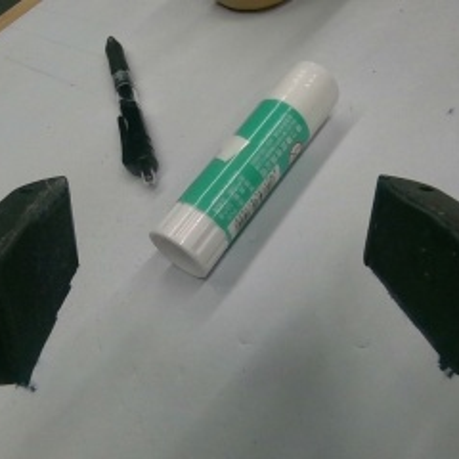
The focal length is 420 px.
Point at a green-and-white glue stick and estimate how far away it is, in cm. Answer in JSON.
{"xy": [245, 167], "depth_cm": 15.0}
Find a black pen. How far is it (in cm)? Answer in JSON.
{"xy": [131, 109], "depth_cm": 21.7}
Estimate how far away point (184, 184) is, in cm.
18.6
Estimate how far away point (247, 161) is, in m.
0.15
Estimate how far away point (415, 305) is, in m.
0.09
